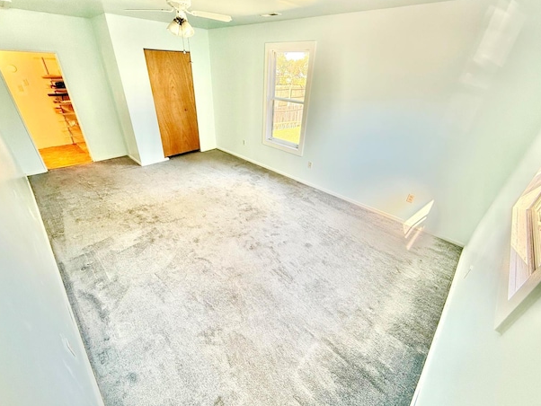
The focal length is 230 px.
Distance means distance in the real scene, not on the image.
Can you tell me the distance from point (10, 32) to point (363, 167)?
519 cm

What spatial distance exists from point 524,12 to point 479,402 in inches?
109

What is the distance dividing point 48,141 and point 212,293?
5590mm

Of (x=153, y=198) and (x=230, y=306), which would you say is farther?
(x=153, y=198)

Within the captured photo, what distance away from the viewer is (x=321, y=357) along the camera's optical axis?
155 cm

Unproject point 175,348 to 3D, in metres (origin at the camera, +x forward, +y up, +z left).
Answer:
(1.54, -1.01, 0.66)

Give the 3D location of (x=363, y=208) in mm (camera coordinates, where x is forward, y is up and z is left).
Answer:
(3285, -83, -1334)

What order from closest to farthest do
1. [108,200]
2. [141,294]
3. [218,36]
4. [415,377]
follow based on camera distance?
[415,377]
[141,294]
[108,200]
[218,36]

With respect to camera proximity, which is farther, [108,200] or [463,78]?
[108,200]

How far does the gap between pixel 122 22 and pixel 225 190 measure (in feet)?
9.37

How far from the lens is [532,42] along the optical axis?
6.09 ft

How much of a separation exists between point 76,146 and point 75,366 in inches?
221

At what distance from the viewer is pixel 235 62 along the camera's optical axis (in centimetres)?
402

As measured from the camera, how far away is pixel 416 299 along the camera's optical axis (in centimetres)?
199

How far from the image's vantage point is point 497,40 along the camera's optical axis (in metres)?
1.98

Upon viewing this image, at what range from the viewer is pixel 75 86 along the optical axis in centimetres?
368

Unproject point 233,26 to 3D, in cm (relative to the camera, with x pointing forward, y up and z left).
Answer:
(376, 297, 64)

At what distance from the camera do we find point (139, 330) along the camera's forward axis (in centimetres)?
163

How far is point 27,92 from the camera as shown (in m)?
4.31

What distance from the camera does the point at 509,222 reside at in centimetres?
142

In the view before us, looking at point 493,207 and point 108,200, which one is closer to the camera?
point 493,207

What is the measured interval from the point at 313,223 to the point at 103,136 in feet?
13.9

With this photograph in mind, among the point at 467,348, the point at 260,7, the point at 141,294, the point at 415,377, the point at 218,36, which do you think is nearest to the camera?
the point at 467,348
